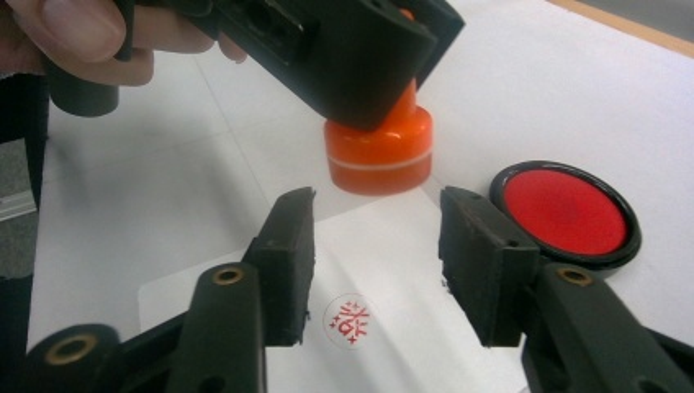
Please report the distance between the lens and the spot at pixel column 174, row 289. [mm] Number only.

154

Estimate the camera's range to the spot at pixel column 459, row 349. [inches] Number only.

5.4

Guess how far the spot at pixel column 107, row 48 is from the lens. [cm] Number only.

8.0

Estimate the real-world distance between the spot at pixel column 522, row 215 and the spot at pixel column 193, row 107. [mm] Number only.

218

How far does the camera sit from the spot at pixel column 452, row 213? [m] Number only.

0.090

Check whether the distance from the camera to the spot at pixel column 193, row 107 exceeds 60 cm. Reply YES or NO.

NO.

